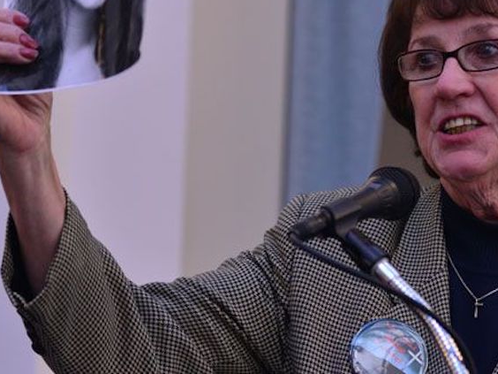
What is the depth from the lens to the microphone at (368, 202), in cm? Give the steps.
Edges: (294, 225), (420, 195)
True size across the line of sight ≈ 16.0 cm
Apparent size = √((420 − 294)² + (225 − 195)²) = 130 px
Focal length ≈ 3190 px
Distance = focal length × true size ÷ apparent size = 3190 × 16.0 ÷ 130 = 392.6 cm
